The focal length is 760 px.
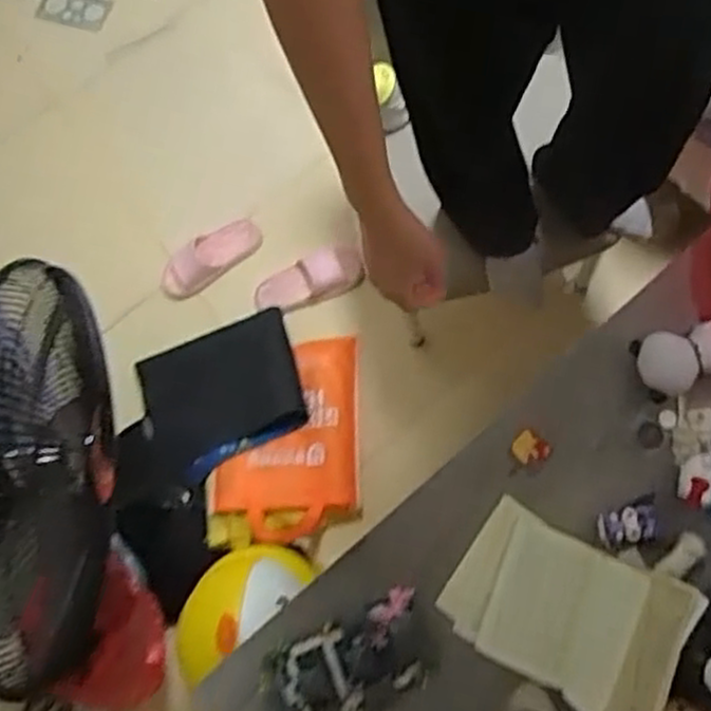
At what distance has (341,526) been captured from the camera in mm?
1539

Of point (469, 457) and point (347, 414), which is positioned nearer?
point (469, 457)

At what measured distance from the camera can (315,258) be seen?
168.1cm

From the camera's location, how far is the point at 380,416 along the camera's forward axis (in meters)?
1.575

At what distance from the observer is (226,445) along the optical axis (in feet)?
5.088

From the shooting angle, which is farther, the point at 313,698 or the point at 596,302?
the point at 596,302

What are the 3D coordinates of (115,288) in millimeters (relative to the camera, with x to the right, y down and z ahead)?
(-528, -161, 1728)

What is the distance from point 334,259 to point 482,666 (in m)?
1.008

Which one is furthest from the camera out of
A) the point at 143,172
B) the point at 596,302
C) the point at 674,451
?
the point at 143,172

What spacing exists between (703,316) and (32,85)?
1765mm

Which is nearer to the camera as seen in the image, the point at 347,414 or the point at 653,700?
the point at 653,700

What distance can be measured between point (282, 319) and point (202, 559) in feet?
1.573

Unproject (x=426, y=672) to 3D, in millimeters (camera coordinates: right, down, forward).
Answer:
(72, 291, 807)

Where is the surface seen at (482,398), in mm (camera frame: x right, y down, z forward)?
(258, 75, 1568)

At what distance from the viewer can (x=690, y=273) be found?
833 millimetres

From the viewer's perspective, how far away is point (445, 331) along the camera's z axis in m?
1.606

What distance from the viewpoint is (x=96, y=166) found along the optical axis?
1.842 metres

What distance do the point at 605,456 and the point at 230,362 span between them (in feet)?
3.281

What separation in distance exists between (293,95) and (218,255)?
427mm

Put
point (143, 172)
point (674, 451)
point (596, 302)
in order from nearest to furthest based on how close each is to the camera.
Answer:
point (674, 451), point (596, 302), point (143, 172)

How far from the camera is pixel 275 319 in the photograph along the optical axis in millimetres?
1665

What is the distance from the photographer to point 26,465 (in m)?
0.798

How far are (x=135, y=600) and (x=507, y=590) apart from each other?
2.717 feet
